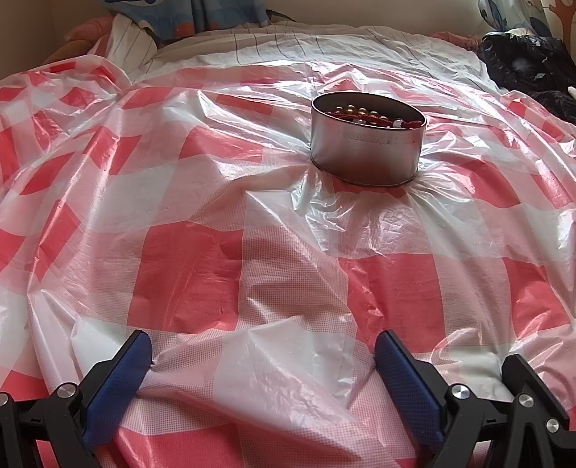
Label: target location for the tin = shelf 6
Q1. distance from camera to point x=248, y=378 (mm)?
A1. 86 millimetres.

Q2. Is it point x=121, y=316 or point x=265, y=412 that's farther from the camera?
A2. Point x=121, y=316.

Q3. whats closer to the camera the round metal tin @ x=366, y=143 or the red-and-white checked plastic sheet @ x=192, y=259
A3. The red-and-white checked plastic sheet.

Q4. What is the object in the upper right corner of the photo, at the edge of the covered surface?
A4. A shiny, crumpled black item

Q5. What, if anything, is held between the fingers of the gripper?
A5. The gripper is not holding anything between its fingers.

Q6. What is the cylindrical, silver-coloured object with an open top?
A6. A round metal tin

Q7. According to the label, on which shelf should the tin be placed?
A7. The tin should be placed on shelf 6.

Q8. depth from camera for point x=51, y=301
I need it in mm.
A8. 93 millimetres.

